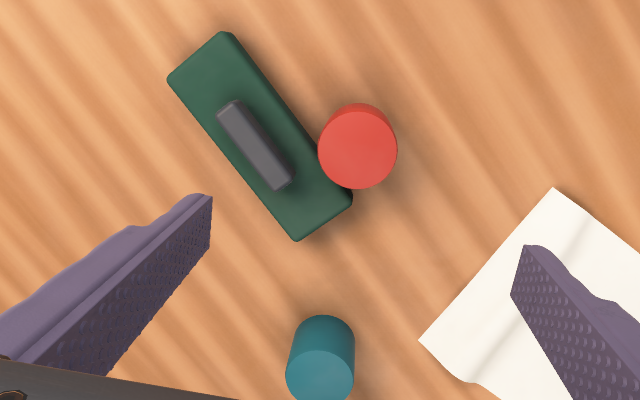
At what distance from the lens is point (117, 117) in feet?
1.221

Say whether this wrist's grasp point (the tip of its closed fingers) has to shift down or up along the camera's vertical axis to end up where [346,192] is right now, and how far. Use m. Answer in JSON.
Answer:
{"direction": "up", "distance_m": 0.025}

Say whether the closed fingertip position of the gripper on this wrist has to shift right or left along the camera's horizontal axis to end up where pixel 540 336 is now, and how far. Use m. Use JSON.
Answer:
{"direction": "right", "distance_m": 0.060}

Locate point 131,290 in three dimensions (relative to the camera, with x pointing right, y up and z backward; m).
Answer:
(-0.052, -0.025, -0.135)

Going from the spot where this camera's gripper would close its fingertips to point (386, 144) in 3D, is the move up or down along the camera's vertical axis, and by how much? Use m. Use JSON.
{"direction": "up", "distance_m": 0.054}

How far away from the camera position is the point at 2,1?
1.166 feet

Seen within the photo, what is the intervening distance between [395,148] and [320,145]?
0.156 ft

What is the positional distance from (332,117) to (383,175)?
0.050m

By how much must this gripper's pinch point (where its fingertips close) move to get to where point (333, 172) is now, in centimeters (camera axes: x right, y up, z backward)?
(-0.9, 3.7, -11.1)

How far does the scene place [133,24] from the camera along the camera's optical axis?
0.352 metres

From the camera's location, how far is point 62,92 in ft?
1.216

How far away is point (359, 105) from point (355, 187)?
58 millimetres

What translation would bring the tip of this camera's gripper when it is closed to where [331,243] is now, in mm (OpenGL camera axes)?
(-8, -15, -179)

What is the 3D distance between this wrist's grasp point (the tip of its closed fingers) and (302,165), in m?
0.147

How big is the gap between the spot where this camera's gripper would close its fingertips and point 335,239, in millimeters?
178

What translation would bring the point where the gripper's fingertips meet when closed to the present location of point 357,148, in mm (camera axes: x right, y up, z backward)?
(6, 52, -103)

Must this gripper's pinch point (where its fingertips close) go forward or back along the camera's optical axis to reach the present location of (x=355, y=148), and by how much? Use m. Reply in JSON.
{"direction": "forward", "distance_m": 0.103}

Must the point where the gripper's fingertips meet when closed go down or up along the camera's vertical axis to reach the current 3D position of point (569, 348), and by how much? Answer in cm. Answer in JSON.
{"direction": "down", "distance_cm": 2.6}

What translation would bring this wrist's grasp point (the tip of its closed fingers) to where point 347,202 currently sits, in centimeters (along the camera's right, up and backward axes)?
(0.2, 1.7, -14.2)

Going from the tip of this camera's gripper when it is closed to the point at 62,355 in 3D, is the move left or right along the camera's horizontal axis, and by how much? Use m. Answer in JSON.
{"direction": "left", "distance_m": 0.071}
